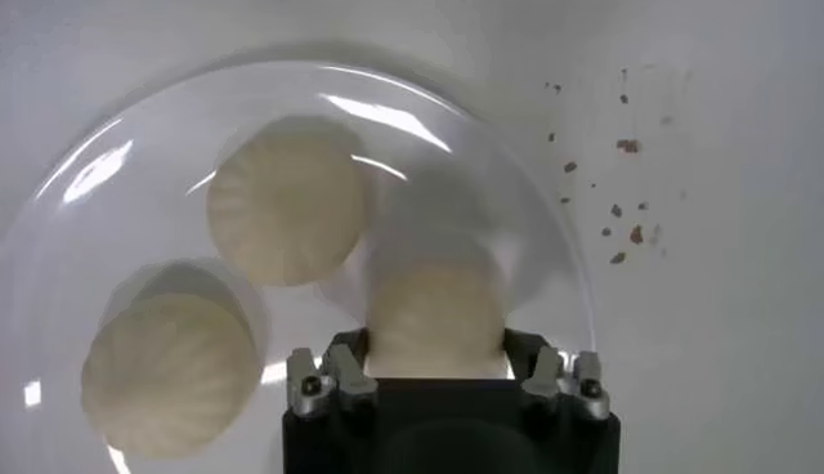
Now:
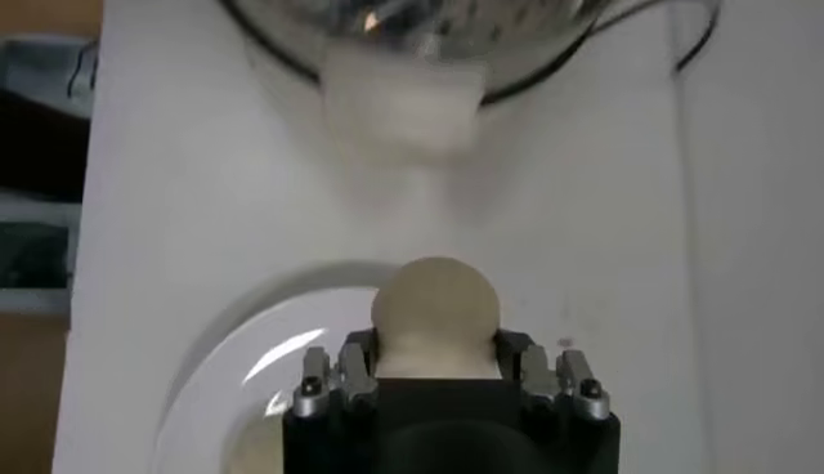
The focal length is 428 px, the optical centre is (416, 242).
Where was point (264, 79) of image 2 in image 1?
out of view
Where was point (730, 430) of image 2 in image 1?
out of view
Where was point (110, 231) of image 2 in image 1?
out of view
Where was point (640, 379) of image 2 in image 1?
[749, 190]
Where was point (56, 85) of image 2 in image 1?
out of view
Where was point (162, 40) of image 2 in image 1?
out of view
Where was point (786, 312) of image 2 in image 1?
out of view
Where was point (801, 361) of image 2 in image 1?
out of view
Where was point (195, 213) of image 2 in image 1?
out of view
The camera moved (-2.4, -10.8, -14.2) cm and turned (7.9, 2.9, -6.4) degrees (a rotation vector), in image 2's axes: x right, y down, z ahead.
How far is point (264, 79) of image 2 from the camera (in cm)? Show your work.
In image 1: out of view, so can't triangulate
Estimated depth ≈ 40.9 cm
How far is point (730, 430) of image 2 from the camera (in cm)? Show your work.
In image 1: out of view, so can't triangulate
Estimated depth ≈ 40.7 cm
